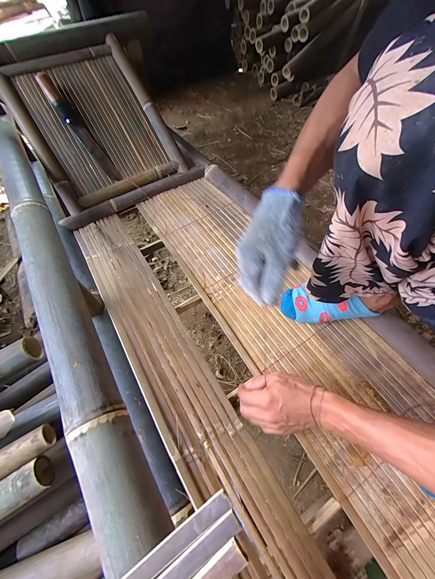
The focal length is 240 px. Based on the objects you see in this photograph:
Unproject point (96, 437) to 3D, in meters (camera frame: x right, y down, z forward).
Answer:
(-0.140, 0.172, 0.276)

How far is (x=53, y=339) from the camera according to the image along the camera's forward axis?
0.344m

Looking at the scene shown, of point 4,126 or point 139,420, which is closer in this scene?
point 139,420

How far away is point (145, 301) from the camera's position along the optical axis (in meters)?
0.558

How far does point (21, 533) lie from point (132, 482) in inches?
19.99

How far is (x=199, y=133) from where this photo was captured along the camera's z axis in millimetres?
1599

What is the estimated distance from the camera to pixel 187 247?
63.9 cm

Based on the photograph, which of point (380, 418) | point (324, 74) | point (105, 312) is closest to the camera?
point (380, 418)

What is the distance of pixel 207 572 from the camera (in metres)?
0.200

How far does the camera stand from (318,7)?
146.3 centimetres

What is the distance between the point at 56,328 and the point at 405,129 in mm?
439

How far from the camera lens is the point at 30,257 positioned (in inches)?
16.78

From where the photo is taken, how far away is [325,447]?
39.4cm

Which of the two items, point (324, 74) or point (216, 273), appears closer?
point (216, 273)

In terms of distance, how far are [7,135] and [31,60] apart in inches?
8.66

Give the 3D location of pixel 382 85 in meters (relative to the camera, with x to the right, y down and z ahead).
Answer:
(0.115, -0.143, 0.166)

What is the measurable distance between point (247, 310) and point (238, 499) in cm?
32.6

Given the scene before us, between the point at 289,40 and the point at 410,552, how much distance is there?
2.409 meters

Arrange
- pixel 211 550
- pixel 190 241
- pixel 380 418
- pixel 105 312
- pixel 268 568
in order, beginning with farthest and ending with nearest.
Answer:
pixel 190 241, pixel 105 312, pixel 268 568, pixel 380 418, pixel 211 550

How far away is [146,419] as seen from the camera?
0.418m

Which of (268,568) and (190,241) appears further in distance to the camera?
(190,241)

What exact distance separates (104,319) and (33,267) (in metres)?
0.169

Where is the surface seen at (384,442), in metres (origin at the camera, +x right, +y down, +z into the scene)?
(0.186, 0.171, 0.266)
